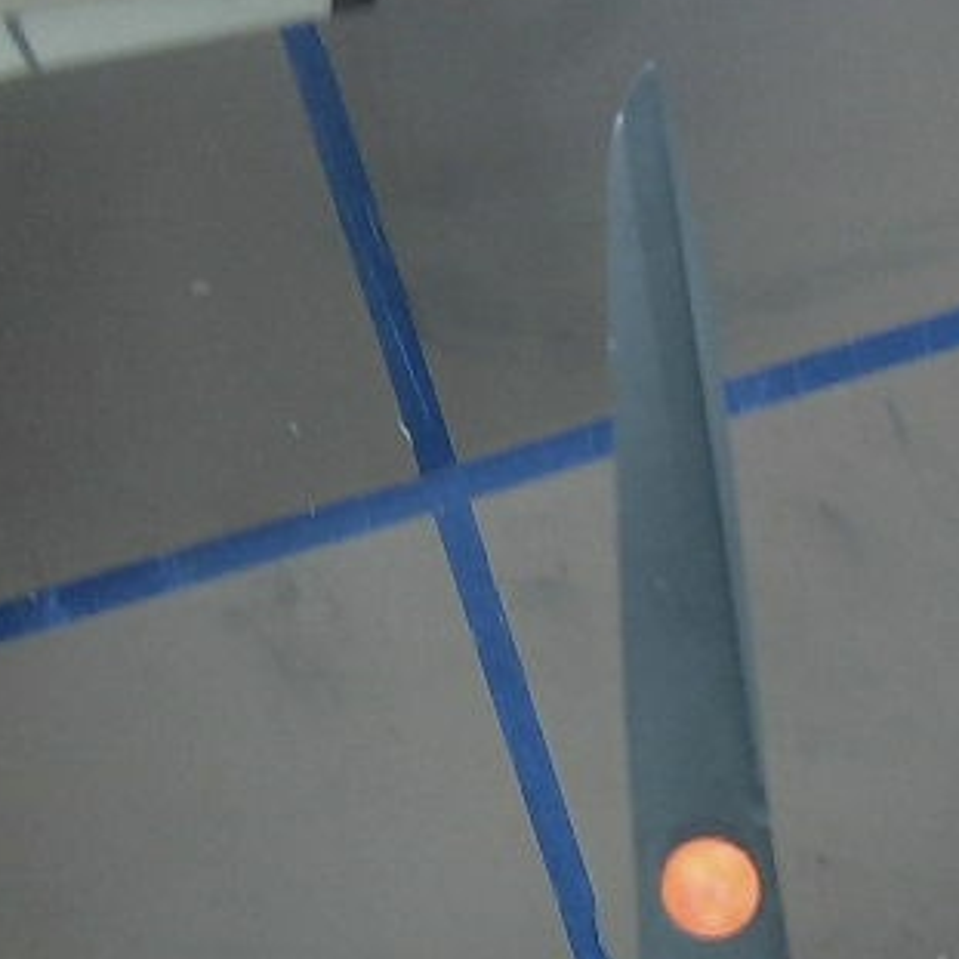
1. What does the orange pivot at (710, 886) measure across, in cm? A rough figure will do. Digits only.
1
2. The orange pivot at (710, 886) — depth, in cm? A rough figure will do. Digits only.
15
